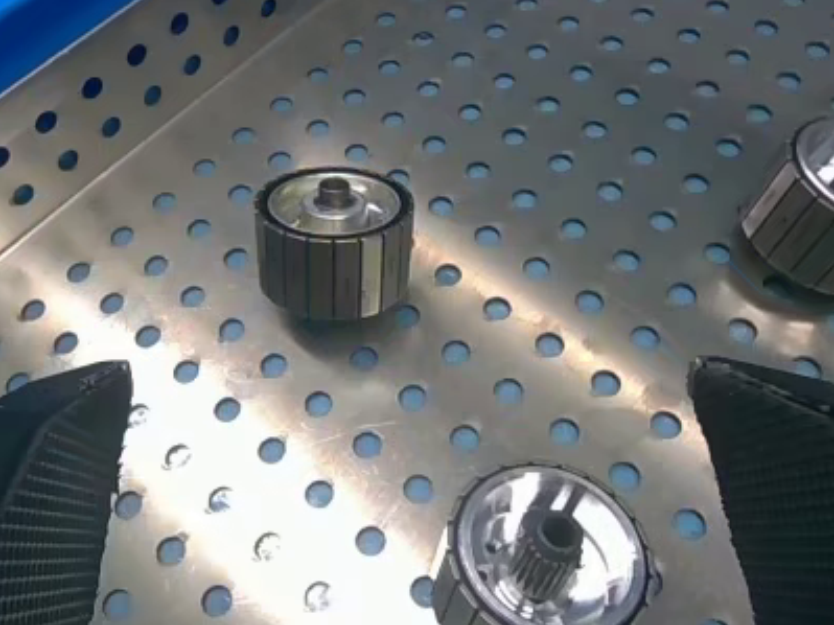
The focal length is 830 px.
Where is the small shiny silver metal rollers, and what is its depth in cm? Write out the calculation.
Position in the image: (329, 237)
Edges: (258, 245), (410, 245)
Span in the image = 410 - 258 = 152 px
Actual span ≈ 3.6 cm
Distance from the camera = focal length * actual span / span in the image = 830 * 3.6 / 152 = 19.7 cm
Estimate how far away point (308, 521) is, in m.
0.188
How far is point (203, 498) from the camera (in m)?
0.193
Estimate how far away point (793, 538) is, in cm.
8.1
